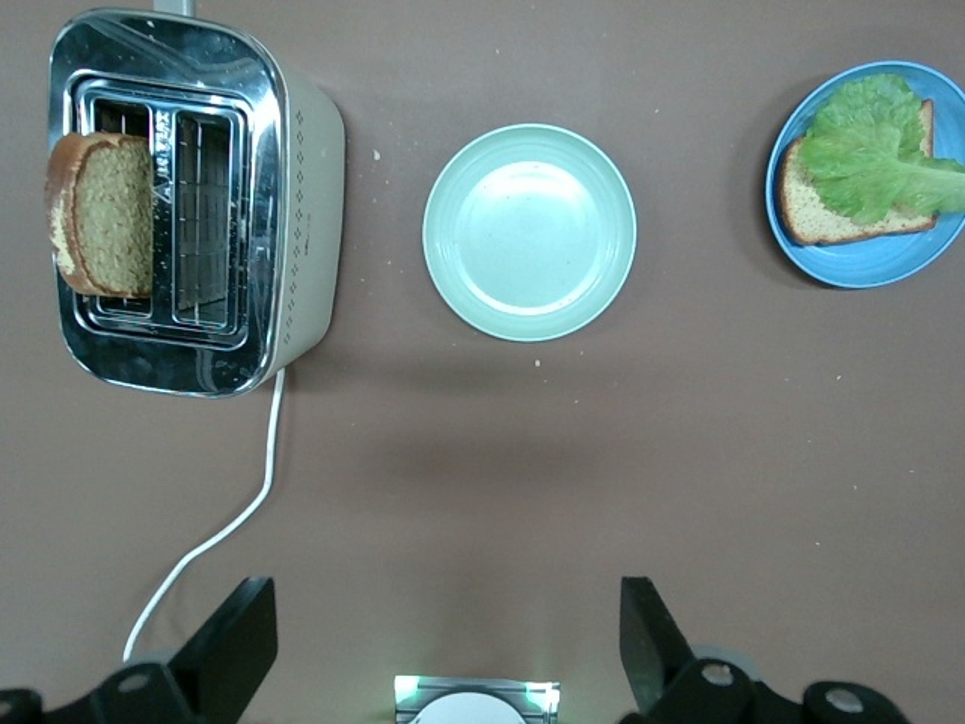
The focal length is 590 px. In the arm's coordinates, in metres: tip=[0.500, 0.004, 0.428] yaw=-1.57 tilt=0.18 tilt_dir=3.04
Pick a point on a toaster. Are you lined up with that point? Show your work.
Toaster: pixel (312, 227)
Spot straight below the gripper: (484, 316)
Gap right in the image ≈ -0.132 m
Gap up in the image ≈ 0.091 m
Image right, in the arm's axes = (cos(yaw), sin(yaw)) = (cos(-1.57), sin(-1.57)) = (0.001, -1.000)
Image up, in the arm's axes = (-sin(yaw), cos(yaw)) = (1.000, 0.001)
Move = gap right × image right + gap up × image up = -0.132 × (0.001, -1.000) + 0.091 × (1.000, 0.001) = (0.091, 0.132) m
New position = tip + move = (0.500, 0.004) + (0.091, 0.132) = (0.591, 0.136) m
Length of the move = √(0.091² + 0.132²) = 0.160 m
Lined up (within 0.02 m)? 0.160 ≥ 0.02, so no
